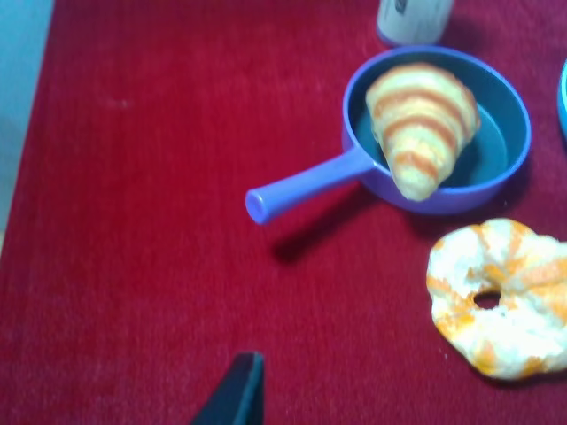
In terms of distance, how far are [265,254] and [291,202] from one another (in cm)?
5.4

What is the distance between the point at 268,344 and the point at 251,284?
44 millimetres

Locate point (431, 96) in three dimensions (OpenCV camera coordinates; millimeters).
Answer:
(94, -87, 377)

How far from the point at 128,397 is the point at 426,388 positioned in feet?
0.612

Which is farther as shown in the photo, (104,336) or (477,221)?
(477,221)

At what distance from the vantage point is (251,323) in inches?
14.16

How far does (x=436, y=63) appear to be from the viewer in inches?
17.84

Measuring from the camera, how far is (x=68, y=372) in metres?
0.339

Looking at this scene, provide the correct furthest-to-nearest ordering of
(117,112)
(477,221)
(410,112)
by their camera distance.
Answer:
(117,112) > (477,221) > (410,112)

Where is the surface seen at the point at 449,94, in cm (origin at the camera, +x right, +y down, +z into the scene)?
(10.7, -8.9, 38.2)

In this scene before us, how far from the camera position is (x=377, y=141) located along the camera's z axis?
408 mm

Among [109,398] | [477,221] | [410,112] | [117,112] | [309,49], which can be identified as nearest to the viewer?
[109,398]

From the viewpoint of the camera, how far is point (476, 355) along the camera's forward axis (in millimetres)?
338

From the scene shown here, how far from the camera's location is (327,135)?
441 mm

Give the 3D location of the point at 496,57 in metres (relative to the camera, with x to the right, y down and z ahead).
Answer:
(0.183, -0.151, 0.501)

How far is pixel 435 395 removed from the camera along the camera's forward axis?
343 millimetres

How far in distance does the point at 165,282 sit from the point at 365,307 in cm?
13.9

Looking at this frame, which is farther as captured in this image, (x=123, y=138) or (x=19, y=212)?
(x=123, y=138)

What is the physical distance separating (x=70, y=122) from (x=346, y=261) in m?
0.248

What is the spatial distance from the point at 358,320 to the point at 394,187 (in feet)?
0.322

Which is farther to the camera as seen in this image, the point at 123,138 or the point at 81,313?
the point at 123,138

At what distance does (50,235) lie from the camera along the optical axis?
0.384 m

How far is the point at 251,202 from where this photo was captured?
0.346 meters
